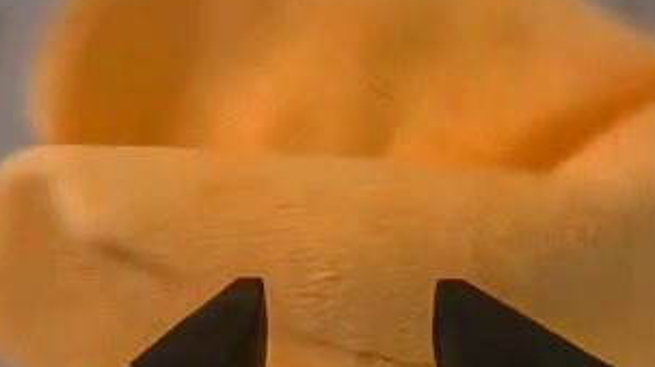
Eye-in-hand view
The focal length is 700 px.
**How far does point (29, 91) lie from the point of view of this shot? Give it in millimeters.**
180mm.

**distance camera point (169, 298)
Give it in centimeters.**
14.6cm.

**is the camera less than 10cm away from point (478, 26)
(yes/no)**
No.

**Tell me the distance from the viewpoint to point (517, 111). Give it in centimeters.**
16.8cm.

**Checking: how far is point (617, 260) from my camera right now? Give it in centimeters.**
14.6cm.

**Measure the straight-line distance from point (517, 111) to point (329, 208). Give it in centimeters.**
5.9cm.

